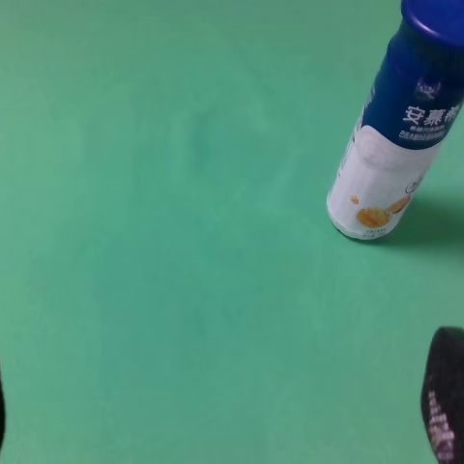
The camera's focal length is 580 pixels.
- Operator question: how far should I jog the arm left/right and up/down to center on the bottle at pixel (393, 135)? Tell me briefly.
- Roughly 3.9 inches right and 0.3 inches up.
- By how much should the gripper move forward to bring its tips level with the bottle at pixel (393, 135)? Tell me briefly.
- 7.3 inches more.
